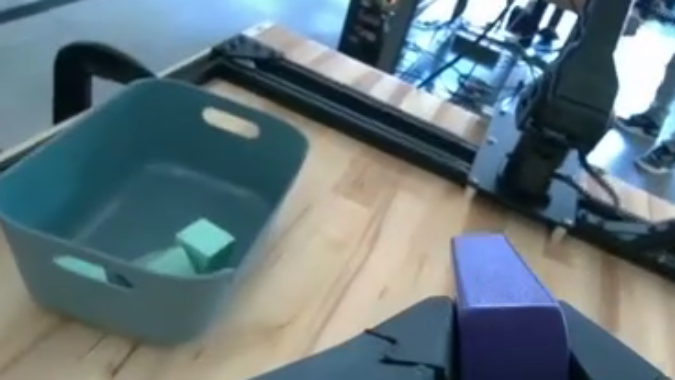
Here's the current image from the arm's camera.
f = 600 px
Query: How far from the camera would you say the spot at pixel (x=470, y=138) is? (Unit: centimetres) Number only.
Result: 73.7
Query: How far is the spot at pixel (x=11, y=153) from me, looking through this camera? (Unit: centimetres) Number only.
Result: 49.8
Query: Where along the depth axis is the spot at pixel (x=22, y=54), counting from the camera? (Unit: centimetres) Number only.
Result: 224.4
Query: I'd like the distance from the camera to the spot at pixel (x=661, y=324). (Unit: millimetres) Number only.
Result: 544
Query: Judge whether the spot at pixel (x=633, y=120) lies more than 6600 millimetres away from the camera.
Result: No.
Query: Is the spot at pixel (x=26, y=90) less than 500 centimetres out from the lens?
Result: Yes.
